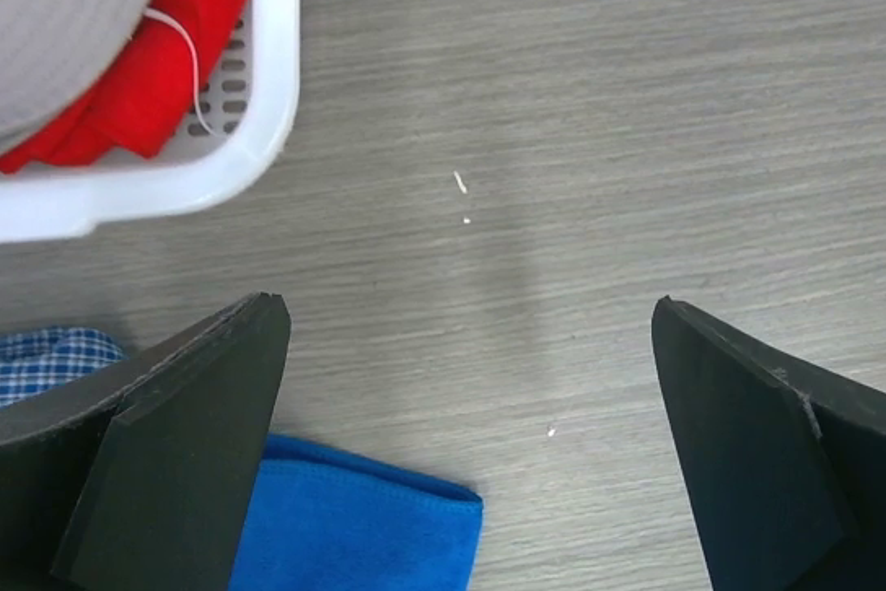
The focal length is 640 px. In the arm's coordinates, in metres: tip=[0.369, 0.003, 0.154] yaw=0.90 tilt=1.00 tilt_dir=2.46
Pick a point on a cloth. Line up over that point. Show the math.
Cloth: at (354, 538)
Going straight down, the gripper lands at: (466, 312)
Offset right in the image ~ -0.046 m
Offset up in the image ~ -0.093 m
Image right, in the arm's axes = (cos(yaw), sin(yaw)) = (cos(0.90), sin(0.90)) = (0.622, 0.783)
Image up, in the arm's axes = (-sin(yaw), cos(yaw)) = (-0.783, 0.622)
Move = offset right * image right + offset up * image up = -0.046 * (0.622, 0.783) + (-0.093) * (-0.783, 0.622) = (0.044, -0.094) m
Target = tip + move = (0.369, 0.003) + (0.044, -0.094) = (0.413, -0.091) m
Distance to move = sqrt(0.044**2 + (-0.094)**2) = 0.104 m
Lined up to begin with (within 0.02 m)? 0.104 >= 0.02, so no
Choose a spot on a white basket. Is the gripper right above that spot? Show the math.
White basket: at (43, 204)
Going straight down, the gripper lands at: (466, 312)
Offset right in the image ~ -0.122 m
Offset up in the image ~ 0.030 m
Image right, in the arm's axes = (cos(yaw), sin(yaw)) = (cos(0.90), sin(0.90)) = (0.622, 0.783)
Image up, in the arm's axes = (-sin(yaw), cos(yaw)) = (-0.783, 0.622)
Move = offset right * image right + offset up * image up = -0.122 * (0.622, 0.783) + 0.030 * (-0.783, 0.622) = (-0.099, -0.077) m
Target = tip + move = (0.369, 0.003) + (-0.099, -0.077) = (0.270, -0.074) m
Distance to move = sqrt((-0.099)**2 + (-0.077)**2) = 0.125 m
Lined up (within 0.02 m)? 0.125 >= 0.02, so no
